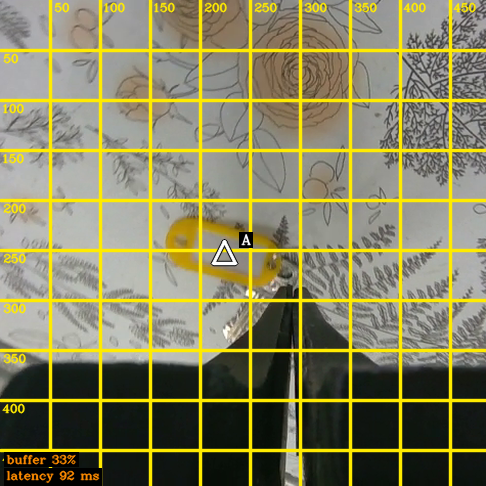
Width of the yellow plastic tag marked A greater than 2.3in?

no

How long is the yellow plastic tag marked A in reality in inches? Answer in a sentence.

My estimate is 1.9in.

